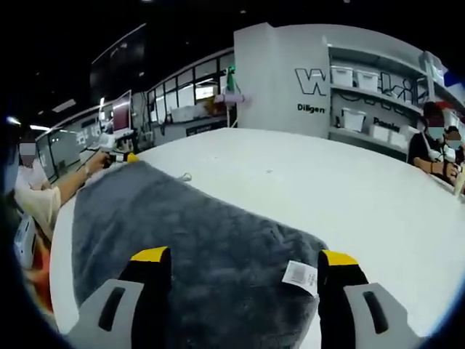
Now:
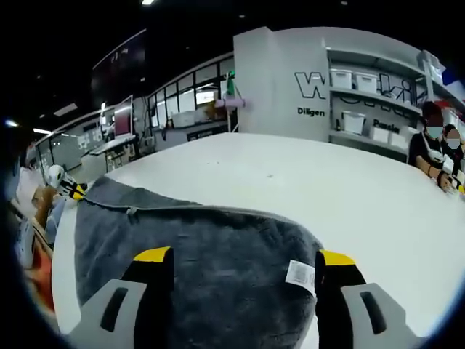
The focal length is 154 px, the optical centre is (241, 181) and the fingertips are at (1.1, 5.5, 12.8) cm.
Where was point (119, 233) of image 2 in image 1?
[116, 230]
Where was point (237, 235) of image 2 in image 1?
[236, 233]
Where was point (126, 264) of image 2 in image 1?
[123, 263]
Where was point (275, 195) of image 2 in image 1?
[275, 191]
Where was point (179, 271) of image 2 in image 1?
[176, 270]
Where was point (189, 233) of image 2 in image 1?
[187, 230]
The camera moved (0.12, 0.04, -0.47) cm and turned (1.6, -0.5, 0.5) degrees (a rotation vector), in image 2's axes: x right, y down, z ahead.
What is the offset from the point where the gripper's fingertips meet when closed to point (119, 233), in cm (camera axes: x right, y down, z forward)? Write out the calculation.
Match in image 1: (116, 230)
Lens distortion: too large to triangulate
Estimated depth ~ 20.1 cm
Right of the camera ~ -21.8 cm
Down from the camera ~ 9.2 cm
From the fingertips = (right, down, depth) - fingertips = (-21.8, 9.2, 20.1) - (1.1, 5.5, 12.8) = (-22.9, 3.7, 7.3) cm
Between the fingers? no
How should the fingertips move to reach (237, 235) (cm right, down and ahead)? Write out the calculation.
Match in image 1: (236, 233)
Lens distortion: small
With the camera's turn undone = (236, 233) rotated by (-1.6, 0.5, -0.5) degrees = (238, 238)
Shift in y = 238 - 235 = 3 px, too small to triangulate
Estimated depth ~ 20.4 cm
Right of the camera ~ -0.5 cm
Down from the camera ~ 7.5 cm
From the fingertips = (right, down, depth) - fingertips = (-0.5, 7.5, 20.4) - (1.1, 5.5, 12.8) = (-1.6, 2.0, 7.6) cm
Between the fingers? no
